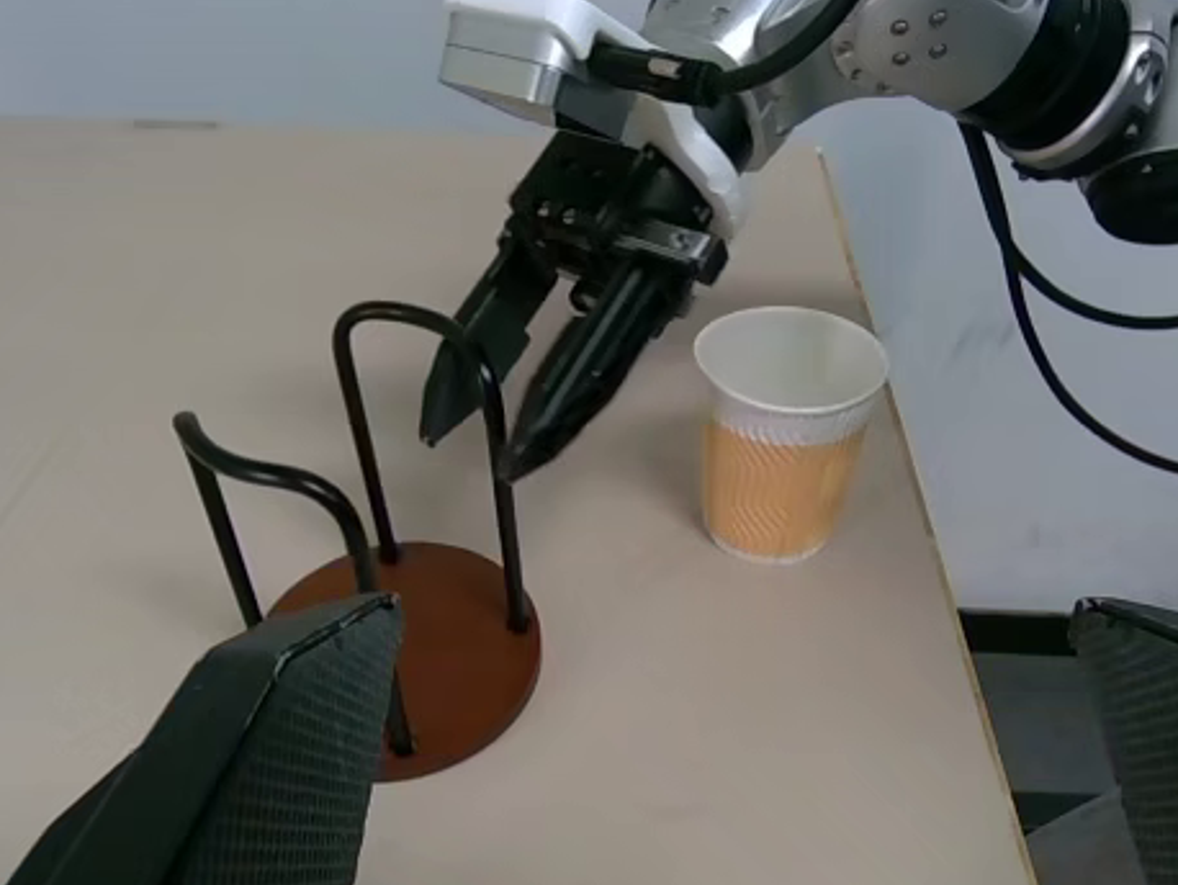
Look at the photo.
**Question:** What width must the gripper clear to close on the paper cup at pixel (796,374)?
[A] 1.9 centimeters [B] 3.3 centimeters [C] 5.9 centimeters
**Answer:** C

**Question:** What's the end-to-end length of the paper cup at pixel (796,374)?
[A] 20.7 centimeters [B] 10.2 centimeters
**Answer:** B

